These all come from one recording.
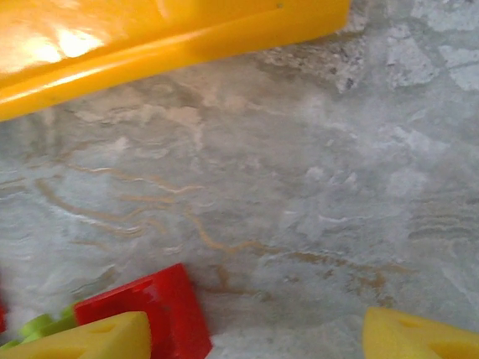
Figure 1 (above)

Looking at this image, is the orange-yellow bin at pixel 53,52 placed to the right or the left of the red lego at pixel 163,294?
left
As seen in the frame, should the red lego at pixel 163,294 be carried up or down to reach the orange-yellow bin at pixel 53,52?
up
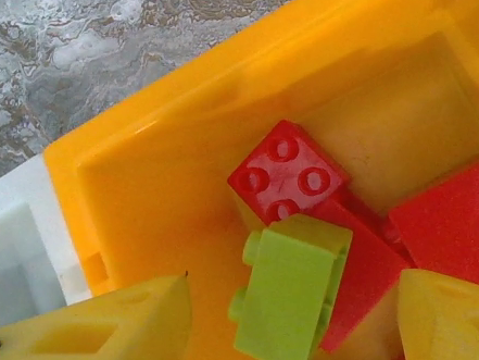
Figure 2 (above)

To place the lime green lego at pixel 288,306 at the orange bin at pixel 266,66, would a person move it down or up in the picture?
up
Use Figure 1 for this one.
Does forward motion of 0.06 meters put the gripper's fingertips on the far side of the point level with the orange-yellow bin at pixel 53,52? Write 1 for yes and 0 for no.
1
